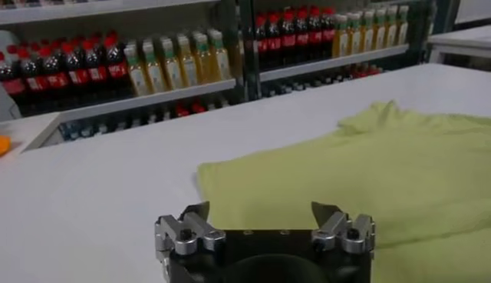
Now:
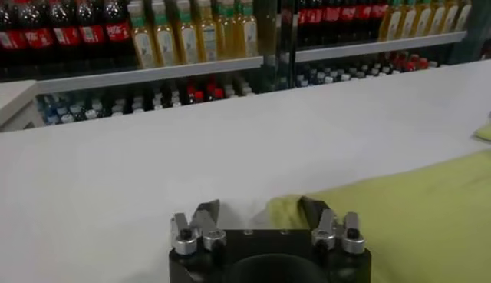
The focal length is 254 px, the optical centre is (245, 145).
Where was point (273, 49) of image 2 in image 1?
[240, 72]
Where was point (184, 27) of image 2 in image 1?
[169, 61]
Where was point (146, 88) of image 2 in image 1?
[143, 113]
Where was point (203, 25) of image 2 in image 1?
[184, 59]
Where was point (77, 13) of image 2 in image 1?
[86, 58]
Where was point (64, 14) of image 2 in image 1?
[77, 61]
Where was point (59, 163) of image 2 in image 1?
[86, 160]
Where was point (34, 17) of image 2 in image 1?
[54, 65]
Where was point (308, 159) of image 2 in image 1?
[233, 146]
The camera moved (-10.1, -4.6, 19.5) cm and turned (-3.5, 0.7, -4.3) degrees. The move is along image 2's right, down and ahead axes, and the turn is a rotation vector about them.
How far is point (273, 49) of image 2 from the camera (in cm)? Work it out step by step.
Match in image 1: (240, 72)
Lens distortion: small
Without the rotation = (240, 72) rotated by (3.5, -0.7, 4.3) degrees = (243, 55)
Shift in x = 243 − 273 = -30 px
Pixels from centre = 243 − 245 = -2 px
Depth = (focal length × move right − pixels from centre × move ahead) / shift = (254 × (-10.1) − (-2) × 19.5) / (-30) = (-2565.4 − (-39)) / (-30) = -2526.4 / (-30) = 84.2 cm
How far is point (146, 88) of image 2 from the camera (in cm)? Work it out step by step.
Match in image 1: (143, 113)
Lens distortion: small
Without the rotation = (143, 113) rotated by (3.5, -0.7, 4.3) degrees = (142, 89)
Shift in x = 142 − 146 = -4 px, too small to triangulate
Depth ≈ 108.6 cm
